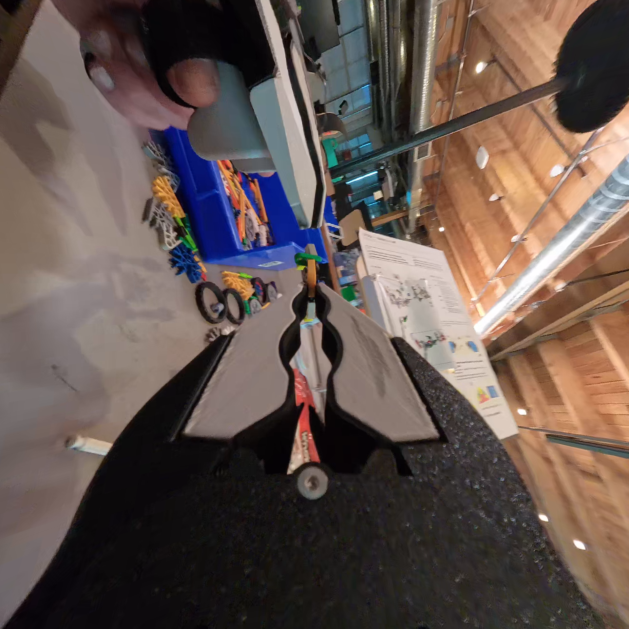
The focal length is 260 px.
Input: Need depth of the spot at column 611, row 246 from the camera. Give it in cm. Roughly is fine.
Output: 267 cm
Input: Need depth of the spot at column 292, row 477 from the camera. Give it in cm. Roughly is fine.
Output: 5 cm
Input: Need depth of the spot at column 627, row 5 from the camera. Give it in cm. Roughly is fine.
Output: 85 cm
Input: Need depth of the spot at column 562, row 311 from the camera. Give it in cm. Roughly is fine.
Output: 279 cm
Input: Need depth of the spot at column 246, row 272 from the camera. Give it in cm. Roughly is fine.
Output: 39 cm
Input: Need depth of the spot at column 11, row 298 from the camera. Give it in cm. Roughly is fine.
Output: 13 cm
